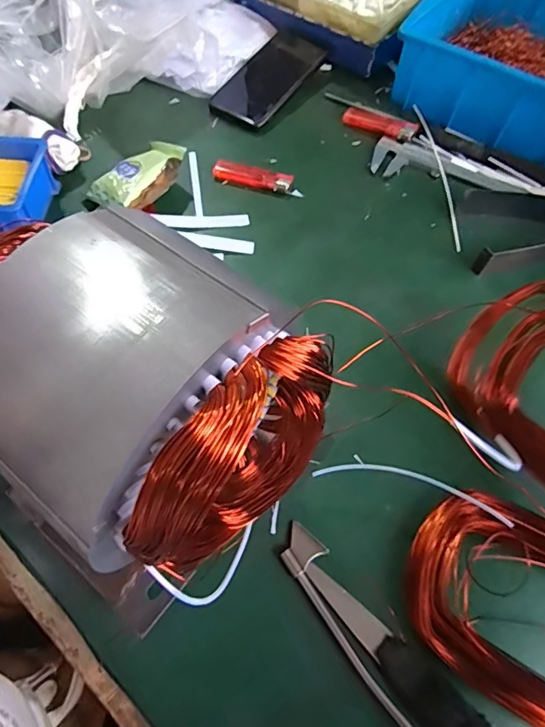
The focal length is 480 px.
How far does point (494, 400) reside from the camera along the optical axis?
35.4 cm

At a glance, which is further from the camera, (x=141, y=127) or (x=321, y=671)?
(x=141, y=127)

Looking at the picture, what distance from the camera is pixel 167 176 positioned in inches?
18.26

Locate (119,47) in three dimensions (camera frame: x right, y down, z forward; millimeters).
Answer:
(-162, -332, 480)

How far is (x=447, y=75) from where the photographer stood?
51.8cm

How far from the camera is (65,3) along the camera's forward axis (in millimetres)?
487

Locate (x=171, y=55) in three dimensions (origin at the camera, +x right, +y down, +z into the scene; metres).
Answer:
(-0.124, -0.376, 0.563)

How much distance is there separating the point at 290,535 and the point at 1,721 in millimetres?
194

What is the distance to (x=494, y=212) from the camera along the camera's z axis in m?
0.49

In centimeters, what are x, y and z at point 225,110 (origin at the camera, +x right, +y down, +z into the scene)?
(-6.0, -31.1, 57.4)

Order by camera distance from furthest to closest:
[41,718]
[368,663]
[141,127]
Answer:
1. [141,127]
2. [41,718]
3. [368,663]

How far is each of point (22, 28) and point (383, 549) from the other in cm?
64.5

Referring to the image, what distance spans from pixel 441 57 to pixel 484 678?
55.1cm

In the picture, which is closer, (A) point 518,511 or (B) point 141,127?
(A) point 518,511

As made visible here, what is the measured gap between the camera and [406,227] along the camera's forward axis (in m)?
0.49

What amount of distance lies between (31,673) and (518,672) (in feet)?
1.21

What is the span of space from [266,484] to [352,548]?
0.319ft

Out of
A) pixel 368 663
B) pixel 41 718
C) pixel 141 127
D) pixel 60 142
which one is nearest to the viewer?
pixel 368 663

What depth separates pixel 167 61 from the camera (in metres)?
0.57

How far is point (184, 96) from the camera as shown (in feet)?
1.89

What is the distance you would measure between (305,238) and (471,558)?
0.30m

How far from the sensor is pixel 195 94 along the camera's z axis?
1.884ft
